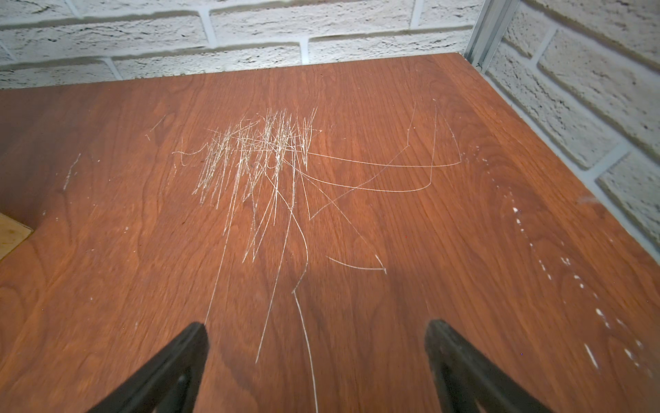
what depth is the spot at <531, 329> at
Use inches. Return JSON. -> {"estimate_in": 5.7}
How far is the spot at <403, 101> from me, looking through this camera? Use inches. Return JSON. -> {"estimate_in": 11.6}
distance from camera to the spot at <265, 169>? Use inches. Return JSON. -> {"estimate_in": 9.2}
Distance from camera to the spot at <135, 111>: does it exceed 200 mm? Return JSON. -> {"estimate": true}
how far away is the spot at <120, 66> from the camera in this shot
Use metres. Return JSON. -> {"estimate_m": 0.374}
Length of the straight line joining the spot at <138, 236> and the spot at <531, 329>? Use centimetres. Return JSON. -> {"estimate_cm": 29.5}
